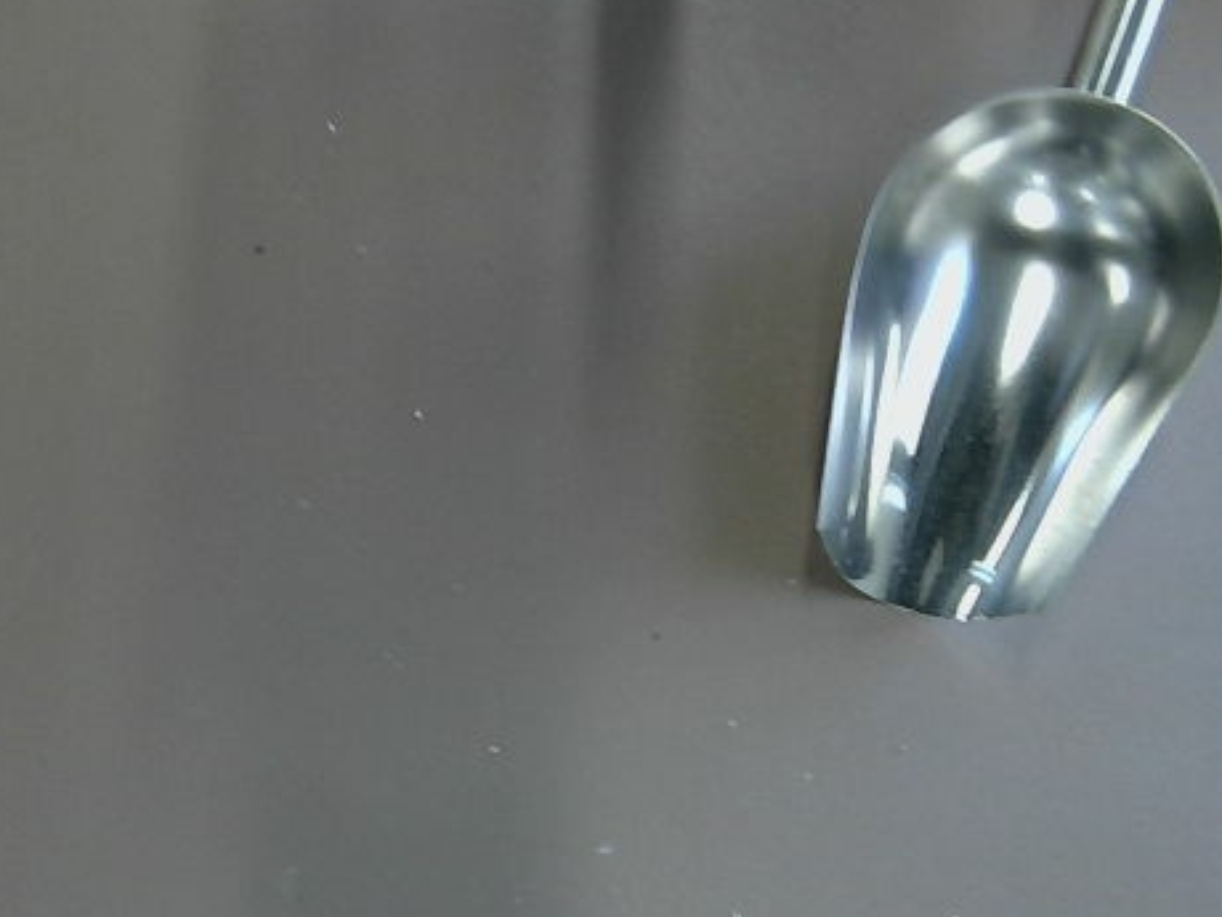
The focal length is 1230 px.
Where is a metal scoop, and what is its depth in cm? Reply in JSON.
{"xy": [1037, 280], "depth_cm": 34.7}
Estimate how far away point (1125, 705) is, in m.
0.360
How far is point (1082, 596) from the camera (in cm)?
36.3
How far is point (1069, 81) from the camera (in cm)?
35.3
